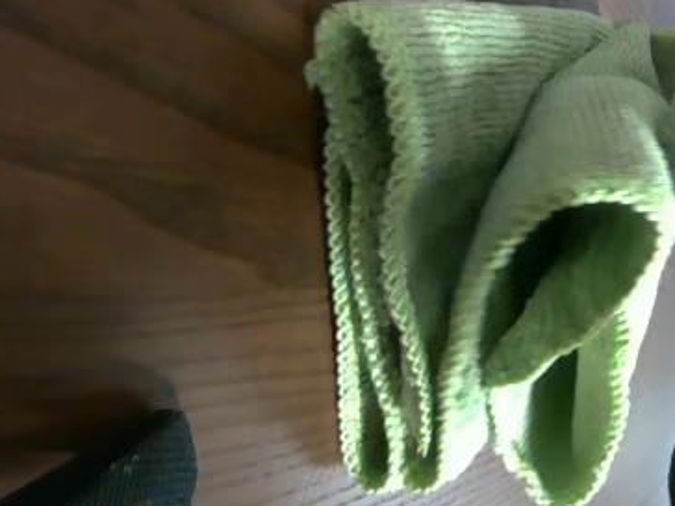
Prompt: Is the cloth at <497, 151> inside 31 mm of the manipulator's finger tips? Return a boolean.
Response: False

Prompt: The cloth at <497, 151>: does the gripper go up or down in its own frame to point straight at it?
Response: Up

